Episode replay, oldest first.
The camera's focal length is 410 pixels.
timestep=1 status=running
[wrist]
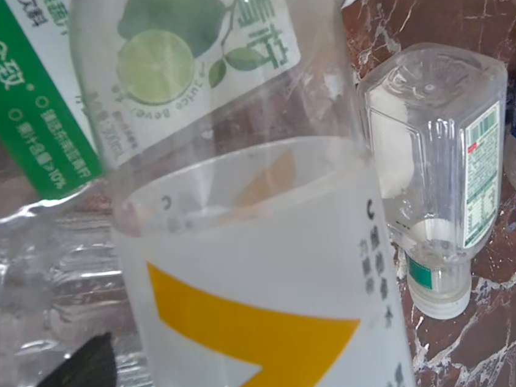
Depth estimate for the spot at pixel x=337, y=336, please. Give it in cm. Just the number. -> 8.7
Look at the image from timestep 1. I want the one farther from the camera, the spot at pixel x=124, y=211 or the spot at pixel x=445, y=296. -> spot at pixel x=445, y=296
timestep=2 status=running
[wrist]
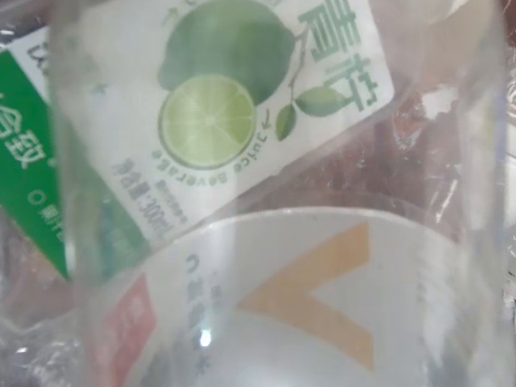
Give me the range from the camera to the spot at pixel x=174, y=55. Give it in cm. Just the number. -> 9.2
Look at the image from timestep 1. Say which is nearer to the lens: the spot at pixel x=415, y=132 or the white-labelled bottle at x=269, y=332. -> white-labelled bottle at x=269, y=332
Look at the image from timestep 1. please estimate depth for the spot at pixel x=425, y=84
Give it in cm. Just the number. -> 17.8
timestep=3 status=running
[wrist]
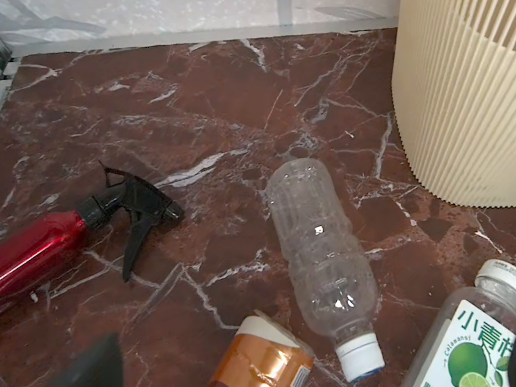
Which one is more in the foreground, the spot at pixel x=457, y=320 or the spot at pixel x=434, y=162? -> spot at pixel x=457, y=320
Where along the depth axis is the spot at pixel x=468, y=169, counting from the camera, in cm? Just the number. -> 33.5
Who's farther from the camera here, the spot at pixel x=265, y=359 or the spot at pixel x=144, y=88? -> spot at pixel x=144, y=88
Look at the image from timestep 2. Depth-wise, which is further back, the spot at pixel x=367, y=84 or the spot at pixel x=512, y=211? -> spot at pixel x=512, y=211
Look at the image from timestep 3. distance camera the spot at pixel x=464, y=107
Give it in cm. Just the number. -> 28.2
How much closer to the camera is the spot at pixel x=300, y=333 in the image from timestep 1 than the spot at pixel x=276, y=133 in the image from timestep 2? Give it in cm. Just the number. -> 2.0
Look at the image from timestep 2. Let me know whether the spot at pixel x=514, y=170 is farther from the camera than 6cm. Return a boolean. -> True
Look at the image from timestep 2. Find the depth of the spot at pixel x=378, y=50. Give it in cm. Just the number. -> 10.3
